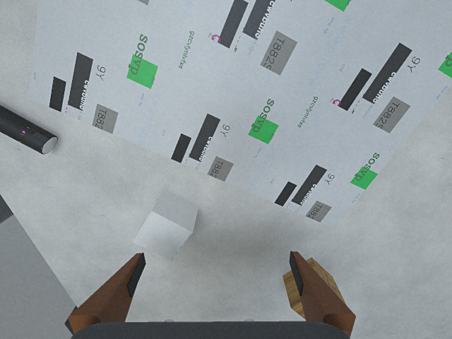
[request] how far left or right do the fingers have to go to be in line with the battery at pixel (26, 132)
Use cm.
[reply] left 15.1 cm
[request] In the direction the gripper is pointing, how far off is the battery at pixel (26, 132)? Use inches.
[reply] roughly 2.2 in
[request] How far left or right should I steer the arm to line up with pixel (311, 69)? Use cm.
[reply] right 7.0 cm
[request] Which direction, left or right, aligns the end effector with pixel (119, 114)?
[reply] left
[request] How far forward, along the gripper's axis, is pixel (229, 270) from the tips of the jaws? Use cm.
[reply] roughly 7.3 cm
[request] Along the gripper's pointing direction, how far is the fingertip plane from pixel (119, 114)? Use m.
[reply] roughly 0.070 m
